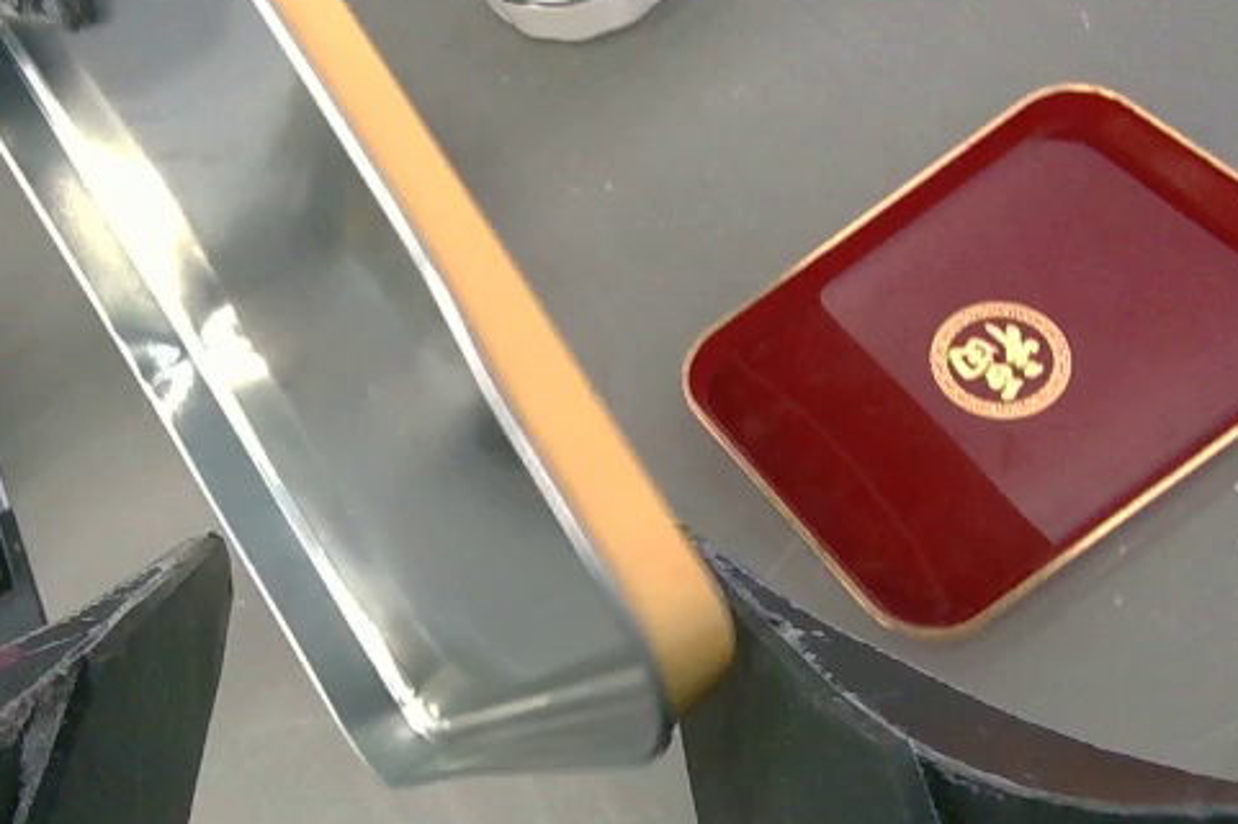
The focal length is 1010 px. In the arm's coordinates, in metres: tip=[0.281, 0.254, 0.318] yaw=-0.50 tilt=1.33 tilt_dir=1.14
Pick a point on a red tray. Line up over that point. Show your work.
Red tray: pixel (1033, 338)
Spot straight below the gripper: (461, 577)
Error right in the picture ≈ 0.181 m
Error up in the picture ≈ 0.176 m
Picture right, in the arm's axes = (cos(yaw), sin(yaw)) = (cos(-0.50), sin(-0.50)) = (0.878, -0.479)
Picture up, in the arm's axes = (-sin(yaw), cos(yaw)) = (0.479, 0.878)
Move = error right × picture right + error up × picture up = 0.181 × (0.878, -0.479) + 0.176 × (0.479, 0.878) = (0.243, 0.068) m
New position = tip + move = (0.281, 0.254) + (0.243, 0.068) = (0.524, 0.322) m
Length of the move = √(0.243² + 0.068²) = 0.252 m
Lined up already (within 0.02 m)? 0.252 ≥ 0.02, so no
